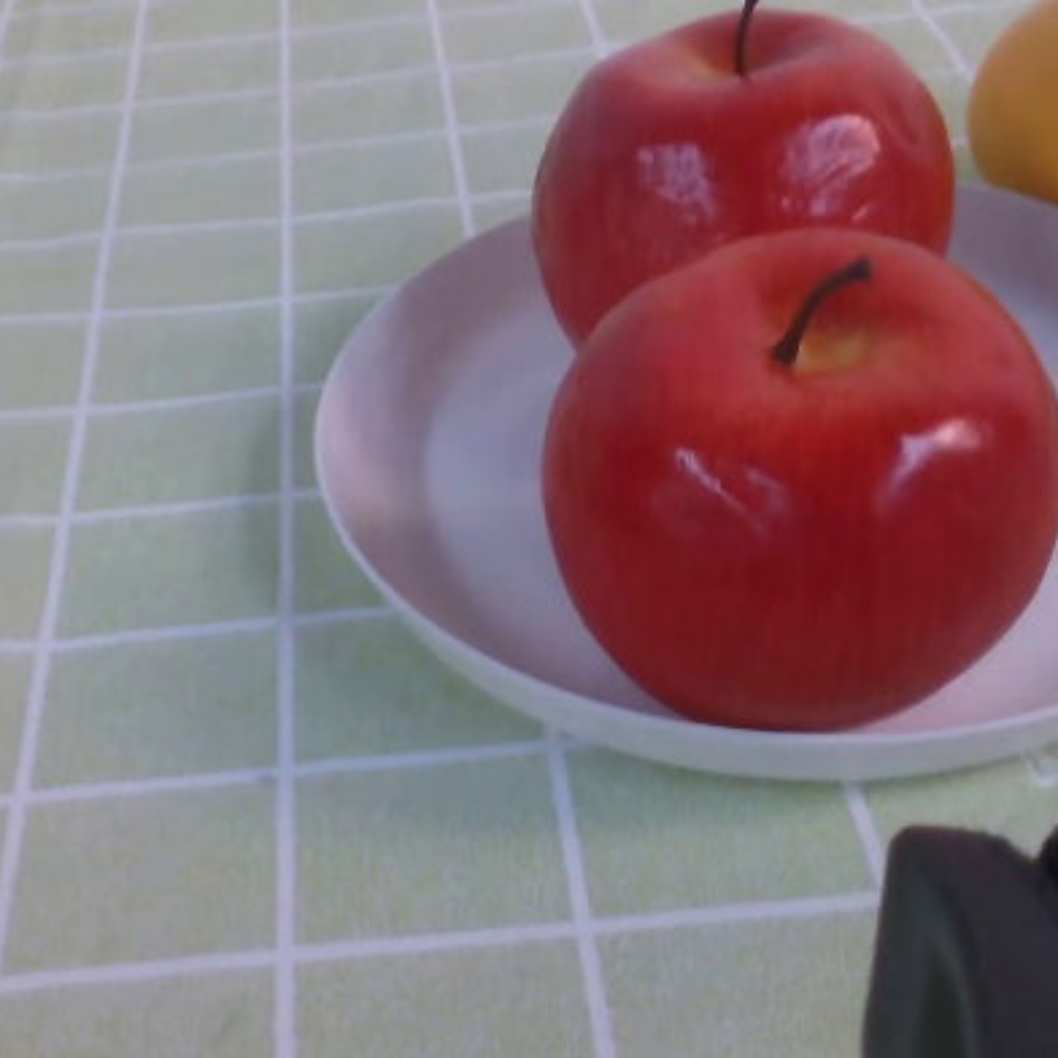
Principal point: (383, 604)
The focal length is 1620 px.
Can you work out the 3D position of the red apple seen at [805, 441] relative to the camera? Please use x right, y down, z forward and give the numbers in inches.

(2.4, -0.9, 9.1)

